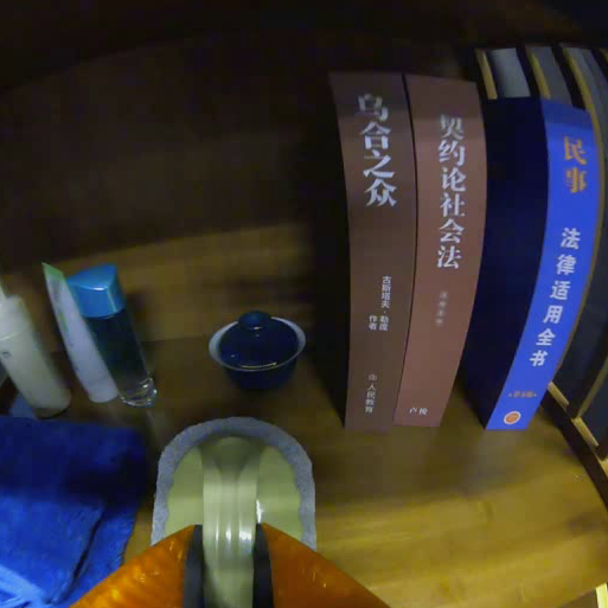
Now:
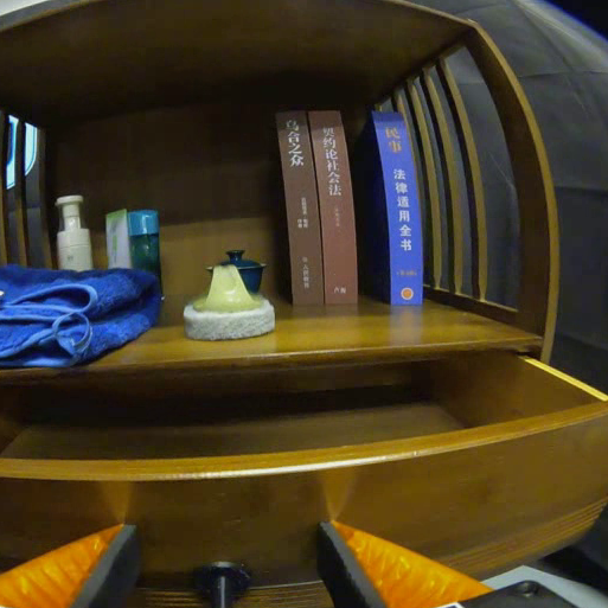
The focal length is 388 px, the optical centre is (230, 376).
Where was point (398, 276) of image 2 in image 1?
[509, 399]
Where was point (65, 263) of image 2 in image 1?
[4, 362]
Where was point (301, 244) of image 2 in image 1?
[371, 354]
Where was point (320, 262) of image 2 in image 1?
[396, 378]
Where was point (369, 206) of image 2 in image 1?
[487, 258]
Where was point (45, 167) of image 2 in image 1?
out of view
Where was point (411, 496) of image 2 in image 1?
out of view
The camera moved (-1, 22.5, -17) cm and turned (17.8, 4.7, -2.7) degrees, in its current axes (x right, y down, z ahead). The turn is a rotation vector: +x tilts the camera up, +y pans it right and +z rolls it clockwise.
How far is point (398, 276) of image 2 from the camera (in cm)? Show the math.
Match in image 1: (509, 399)
Lens distortion: too large to triangulate
Depth by eye ~ 39.0 cm
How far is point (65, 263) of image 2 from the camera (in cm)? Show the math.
Match in image 1: (4, 362)
Lens distortion: too large to triangulate
Depth by eye ~ 44.1 cm
